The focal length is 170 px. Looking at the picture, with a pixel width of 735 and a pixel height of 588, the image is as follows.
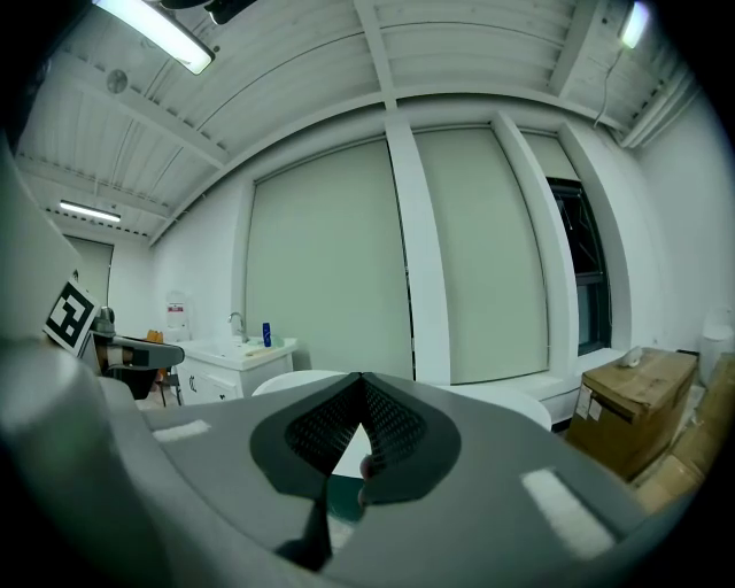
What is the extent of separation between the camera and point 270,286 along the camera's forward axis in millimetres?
1412

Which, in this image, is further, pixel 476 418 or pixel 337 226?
pixel 337 226

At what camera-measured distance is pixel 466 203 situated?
102.3cm

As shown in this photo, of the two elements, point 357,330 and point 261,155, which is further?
point 261,155

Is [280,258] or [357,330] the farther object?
[280,258]

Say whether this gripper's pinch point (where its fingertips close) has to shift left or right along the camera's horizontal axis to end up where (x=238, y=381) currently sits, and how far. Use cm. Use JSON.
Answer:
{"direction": "left", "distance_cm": 63.6}

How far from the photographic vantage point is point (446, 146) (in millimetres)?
1086

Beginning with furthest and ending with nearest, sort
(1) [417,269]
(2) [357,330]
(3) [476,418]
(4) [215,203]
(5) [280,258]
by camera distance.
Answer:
(4) [215,203] → (5) [280,258] → (2) [357,330] → (1) [417,269] → (3) [476,418]

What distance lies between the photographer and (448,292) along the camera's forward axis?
102.4 cm

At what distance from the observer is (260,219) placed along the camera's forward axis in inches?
60.14

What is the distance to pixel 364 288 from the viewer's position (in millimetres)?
1197

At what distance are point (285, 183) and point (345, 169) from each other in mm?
646

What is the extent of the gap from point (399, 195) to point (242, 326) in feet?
5.48

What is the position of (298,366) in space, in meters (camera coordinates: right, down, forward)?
(-0.557, 0.626, 1.307)

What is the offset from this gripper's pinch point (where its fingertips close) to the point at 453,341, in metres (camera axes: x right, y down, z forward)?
(0.554, 0.268, 0.897)

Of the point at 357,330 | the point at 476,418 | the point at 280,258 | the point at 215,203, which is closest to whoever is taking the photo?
the point at 476,418

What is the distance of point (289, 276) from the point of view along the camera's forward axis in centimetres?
136.0

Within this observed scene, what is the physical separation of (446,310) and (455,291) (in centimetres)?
16.9

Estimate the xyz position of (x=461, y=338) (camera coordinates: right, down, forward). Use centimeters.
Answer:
(59.6, 29.8, 99.1)

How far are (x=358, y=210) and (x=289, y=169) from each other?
3.239 feet

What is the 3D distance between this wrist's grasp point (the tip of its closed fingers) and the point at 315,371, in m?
1.03

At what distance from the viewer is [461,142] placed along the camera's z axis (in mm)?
1058

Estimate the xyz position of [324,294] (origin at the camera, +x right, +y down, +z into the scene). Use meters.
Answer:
(-0.309, 0.029, 1.270)

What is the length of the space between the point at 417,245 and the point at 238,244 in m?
1.64

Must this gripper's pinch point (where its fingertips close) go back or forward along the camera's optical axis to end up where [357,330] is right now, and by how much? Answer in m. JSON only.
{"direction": "forward", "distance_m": 1.087}

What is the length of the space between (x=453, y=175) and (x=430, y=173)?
171 millimetres

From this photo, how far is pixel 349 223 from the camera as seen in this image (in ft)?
4.13
